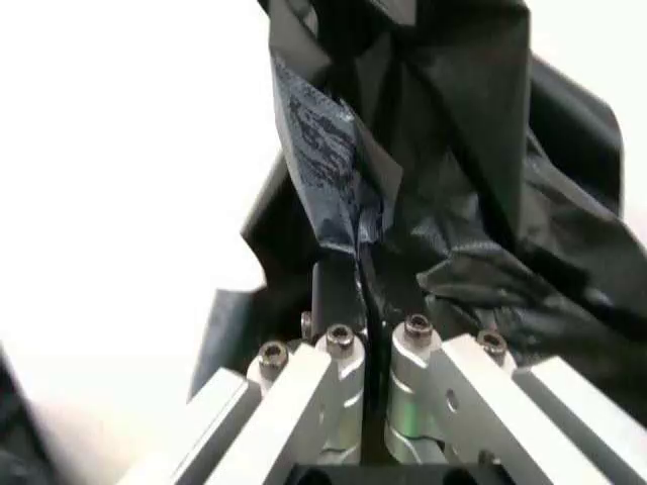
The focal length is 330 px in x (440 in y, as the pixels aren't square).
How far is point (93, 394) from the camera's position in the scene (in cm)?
58.0

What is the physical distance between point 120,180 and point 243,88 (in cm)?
21.1

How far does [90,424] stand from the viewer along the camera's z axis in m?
0.608

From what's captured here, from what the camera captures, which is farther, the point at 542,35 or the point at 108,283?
the point at 108,283

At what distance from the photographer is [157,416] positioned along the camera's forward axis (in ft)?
1.775

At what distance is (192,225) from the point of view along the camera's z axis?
421mm

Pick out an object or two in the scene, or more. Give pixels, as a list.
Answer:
- garbage bag (456, 183)

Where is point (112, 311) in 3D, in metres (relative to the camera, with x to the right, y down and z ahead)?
(-0.322, 0.077, 0.509)

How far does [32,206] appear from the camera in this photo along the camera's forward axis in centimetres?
50.3

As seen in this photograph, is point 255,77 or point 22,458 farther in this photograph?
point 22,458

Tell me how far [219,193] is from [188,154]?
5.2 cm

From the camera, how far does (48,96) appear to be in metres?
0.441

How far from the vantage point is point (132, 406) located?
556mm

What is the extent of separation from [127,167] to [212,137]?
0.138 metres

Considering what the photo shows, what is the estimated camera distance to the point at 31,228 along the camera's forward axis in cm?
51.8

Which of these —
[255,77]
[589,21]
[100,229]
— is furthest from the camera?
[100,229]

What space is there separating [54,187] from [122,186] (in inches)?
5.21

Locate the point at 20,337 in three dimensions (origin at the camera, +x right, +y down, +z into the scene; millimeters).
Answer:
(-552, 128, 602)
